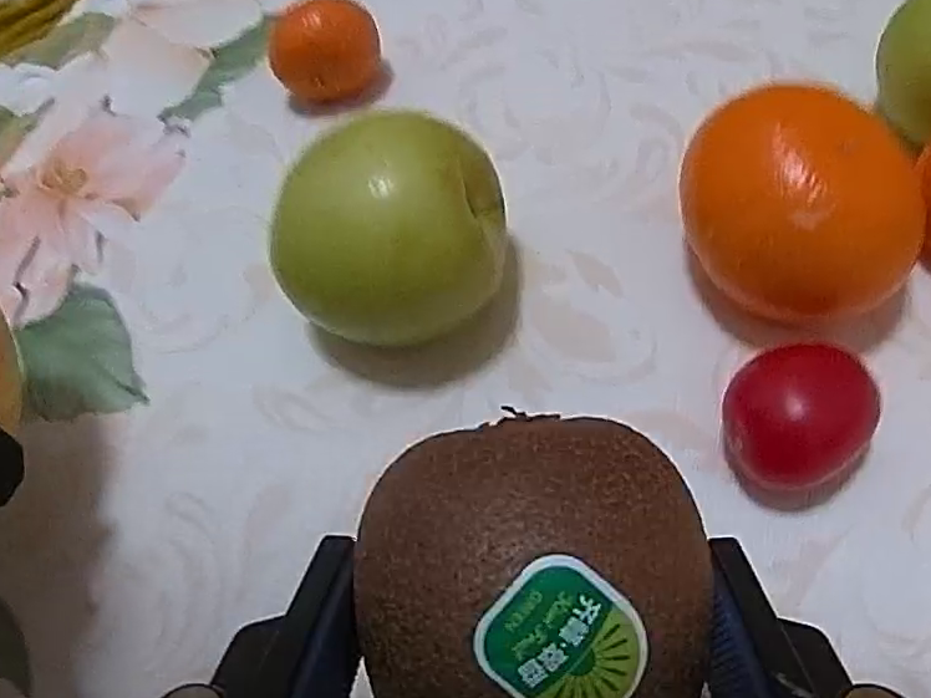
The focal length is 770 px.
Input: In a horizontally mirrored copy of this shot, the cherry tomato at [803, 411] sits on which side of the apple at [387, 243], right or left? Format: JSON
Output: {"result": "left"}
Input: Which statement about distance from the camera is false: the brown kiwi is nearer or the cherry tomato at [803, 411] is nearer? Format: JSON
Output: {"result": "the cherry tomato is nearer"}
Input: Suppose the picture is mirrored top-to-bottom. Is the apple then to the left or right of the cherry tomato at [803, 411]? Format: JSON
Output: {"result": "left"}
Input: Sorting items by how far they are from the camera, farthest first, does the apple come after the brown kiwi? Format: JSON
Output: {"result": "no"}
